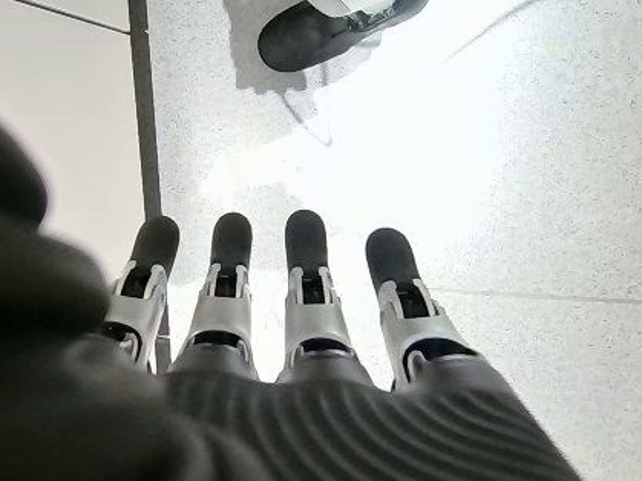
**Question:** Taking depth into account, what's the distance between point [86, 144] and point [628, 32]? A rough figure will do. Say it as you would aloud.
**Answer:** Fifty-four centimetres.

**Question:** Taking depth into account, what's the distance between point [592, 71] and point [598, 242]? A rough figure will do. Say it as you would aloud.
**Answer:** Eighteen centimetres.

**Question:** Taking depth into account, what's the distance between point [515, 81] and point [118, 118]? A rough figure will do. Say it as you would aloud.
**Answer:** Forty-two centimetres.

